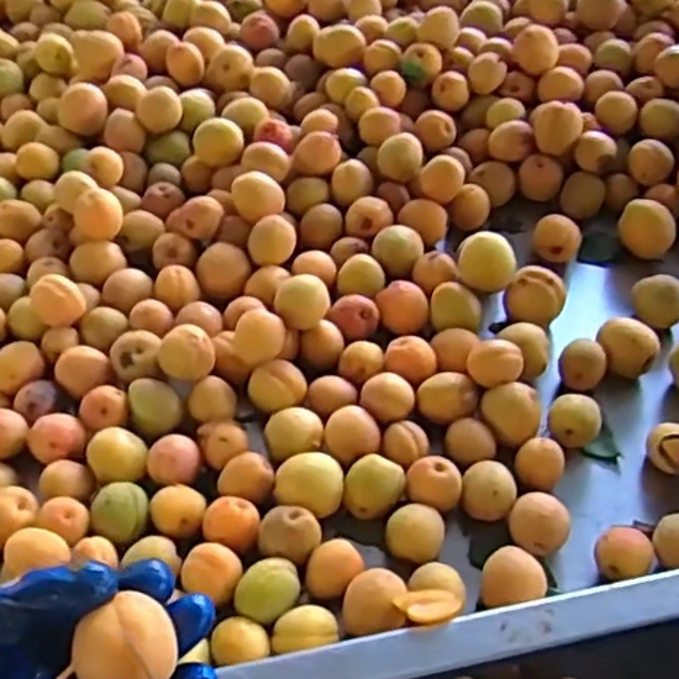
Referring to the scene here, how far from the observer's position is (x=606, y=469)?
0.574 metres

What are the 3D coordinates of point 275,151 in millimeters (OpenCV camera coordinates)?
(-54, -158, 693)

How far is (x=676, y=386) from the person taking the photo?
0.600m

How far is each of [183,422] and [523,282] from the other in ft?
0.906

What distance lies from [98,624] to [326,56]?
678 mm

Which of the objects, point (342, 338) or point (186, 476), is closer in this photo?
point (186, 476)

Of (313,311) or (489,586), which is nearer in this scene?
(489,586)

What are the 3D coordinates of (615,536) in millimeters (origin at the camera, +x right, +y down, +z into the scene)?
(173, 124, 504)

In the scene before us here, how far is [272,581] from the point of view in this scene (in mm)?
477

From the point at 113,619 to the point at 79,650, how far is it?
0.016 meters

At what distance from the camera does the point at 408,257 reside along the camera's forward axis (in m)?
0.656

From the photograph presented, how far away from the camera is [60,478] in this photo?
0.525m

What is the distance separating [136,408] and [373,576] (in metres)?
0.207

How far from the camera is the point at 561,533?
1.657 feet

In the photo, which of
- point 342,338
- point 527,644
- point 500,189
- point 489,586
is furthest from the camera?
point 500,189

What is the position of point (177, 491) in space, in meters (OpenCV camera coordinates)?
(-0.104, 0.098, 0.518)

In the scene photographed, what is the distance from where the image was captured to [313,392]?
22.88 inches

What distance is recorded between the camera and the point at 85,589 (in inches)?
10.50

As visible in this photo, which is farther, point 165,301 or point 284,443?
point 165,301

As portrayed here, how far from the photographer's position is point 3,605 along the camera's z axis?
0.269 m

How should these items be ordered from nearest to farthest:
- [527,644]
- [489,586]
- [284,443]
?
[527,644]
[489,586]
[284,443]

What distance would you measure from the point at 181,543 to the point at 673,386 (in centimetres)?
37.3

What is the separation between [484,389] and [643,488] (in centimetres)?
13.2
